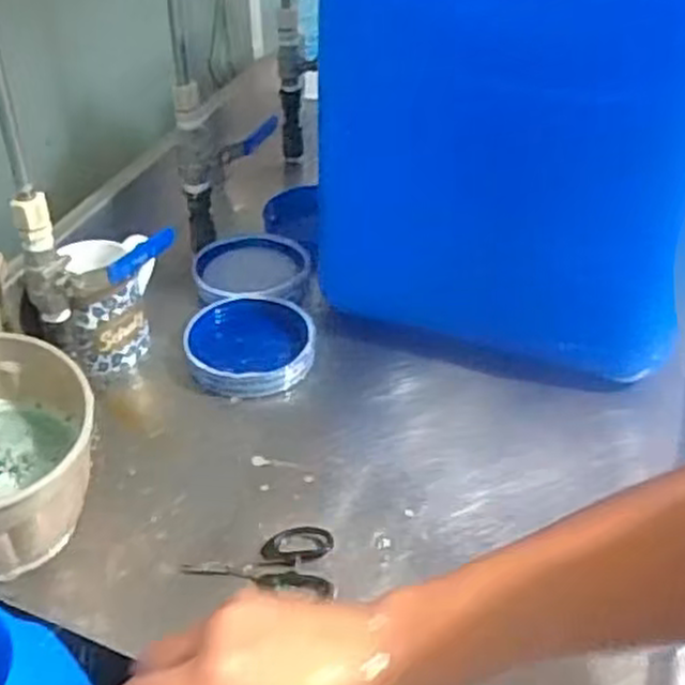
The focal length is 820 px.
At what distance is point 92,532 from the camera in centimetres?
61.9

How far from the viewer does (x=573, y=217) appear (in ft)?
2.142

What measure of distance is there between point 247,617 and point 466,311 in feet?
1.354

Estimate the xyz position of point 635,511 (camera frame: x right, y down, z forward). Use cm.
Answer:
(13.5, 7.9, 40.3)

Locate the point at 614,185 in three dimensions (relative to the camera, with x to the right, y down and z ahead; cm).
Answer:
(19.6, -11.5, 63.1)

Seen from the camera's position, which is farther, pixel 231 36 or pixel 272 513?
pixel 231 36

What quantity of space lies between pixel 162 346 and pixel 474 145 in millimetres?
369

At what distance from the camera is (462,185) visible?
0.640 meters

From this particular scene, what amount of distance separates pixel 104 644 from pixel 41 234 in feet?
1.004

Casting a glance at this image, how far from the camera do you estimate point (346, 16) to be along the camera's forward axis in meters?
0.594

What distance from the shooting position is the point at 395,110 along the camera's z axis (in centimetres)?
60.1

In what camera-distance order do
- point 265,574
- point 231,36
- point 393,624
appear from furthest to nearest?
point 231,36 > point 265,574 > point 393,624

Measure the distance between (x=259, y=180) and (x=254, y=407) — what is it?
0.428 metres

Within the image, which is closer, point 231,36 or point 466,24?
point 466,24

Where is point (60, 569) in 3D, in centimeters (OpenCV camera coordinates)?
(-21.3, 17.1, 59.7)

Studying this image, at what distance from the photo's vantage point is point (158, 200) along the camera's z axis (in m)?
0.888

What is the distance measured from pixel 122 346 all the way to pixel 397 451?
271mm

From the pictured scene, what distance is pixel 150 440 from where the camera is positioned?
699 millimetres

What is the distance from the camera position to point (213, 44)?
115.3 centimetres

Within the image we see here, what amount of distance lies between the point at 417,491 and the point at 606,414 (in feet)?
0.621

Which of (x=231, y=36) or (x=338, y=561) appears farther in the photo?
(x=231, y=36)

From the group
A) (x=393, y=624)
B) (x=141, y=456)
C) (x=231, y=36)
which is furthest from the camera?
(x=231, y=36)

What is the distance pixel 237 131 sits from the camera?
41.86 inches
